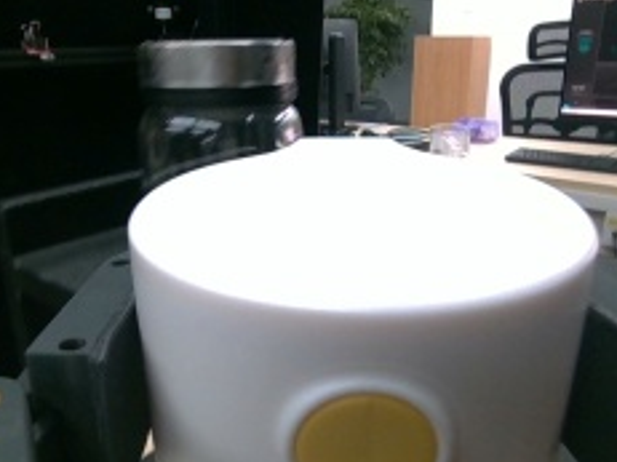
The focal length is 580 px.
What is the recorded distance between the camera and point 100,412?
0.072 metres

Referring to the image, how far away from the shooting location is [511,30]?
3517 millimetres

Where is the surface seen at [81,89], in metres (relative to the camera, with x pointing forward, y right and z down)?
(1.428, -0.562, -0.349)

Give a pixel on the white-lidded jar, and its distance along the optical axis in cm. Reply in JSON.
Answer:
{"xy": [364, 372], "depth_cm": 6.0}

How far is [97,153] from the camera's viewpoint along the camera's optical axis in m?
1.496

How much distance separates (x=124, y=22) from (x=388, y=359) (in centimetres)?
161.8

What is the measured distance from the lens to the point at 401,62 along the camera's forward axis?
4415 millimetres

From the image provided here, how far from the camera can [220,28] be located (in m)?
1.599

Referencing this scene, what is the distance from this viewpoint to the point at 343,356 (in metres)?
0.060

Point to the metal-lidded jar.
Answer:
(217, 97)

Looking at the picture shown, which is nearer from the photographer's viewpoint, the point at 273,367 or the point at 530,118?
the point at 273,367

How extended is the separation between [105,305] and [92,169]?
1515 millimetres

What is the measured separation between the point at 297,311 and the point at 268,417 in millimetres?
14

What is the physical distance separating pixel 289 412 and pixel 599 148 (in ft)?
6.666

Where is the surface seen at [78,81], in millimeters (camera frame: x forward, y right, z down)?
(1415, -564, -366)

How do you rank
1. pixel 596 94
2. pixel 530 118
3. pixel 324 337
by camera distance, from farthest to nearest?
pixel 530 118 → pixel 596 94 → pixel 324 337

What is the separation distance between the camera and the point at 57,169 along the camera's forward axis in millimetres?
1417

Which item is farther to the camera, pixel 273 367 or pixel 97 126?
pixel 97 126

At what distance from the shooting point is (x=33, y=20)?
1.303 m
